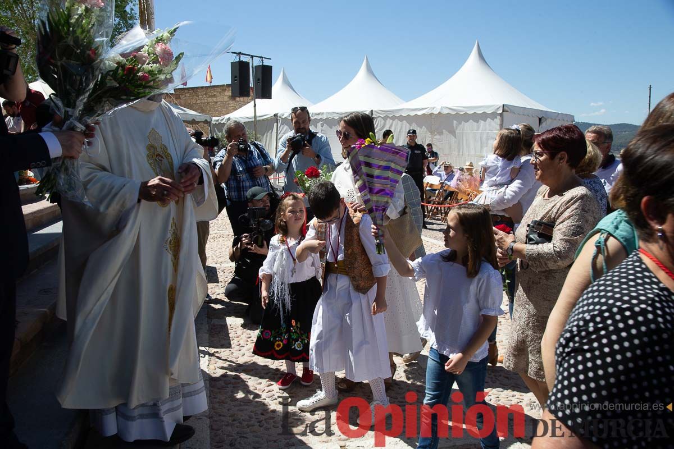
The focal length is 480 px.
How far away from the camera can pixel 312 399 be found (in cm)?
340

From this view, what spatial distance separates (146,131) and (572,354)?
8.21 feet

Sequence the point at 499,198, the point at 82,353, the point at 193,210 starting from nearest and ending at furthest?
the point at 82,353 → the point at 193,210 → the point at 499,198

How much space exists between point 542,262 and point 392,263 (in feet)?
2.98

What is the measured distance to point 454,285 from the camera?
8.65 feet

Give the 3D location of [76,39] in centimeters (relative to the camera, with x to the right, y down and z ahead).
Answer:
(-124, -88, 227)

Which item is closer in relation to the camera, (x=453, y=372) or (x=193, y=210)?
(x=453, y=372)

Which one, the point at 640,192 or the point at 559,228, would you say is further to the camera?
the point at 559,228

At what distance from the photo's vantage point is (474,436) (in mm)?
3062

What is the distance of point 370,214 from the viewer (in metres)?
3.06

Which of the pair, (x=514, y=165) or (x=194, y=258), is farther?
(x=514, y=165)

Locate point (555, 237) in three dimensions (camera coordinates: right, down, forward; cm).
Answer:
(116, 7, 253)

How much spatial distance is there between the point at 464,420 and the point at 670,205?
2.48 meters

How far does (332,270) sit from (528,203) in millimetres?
2100

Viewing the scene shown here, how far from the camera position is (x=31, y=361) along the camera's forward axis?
121 inches

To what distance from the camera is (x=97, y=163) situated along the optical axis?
103 inches

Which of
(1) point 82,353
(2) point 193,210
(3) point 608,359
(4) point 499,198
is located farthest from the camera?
(4) point 499,198

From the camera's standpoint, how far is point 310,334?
3521mm

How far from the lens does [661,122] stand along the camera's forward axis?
171 centimetres

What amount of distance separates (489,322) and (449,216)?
60 cm

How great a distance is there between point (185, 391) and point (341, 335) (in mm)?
1056

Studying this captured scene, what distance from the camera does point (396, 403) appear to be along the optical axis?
3.47 m

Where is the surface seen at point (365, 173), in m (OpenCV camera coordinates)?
(0.18, -0.33, 3.07)
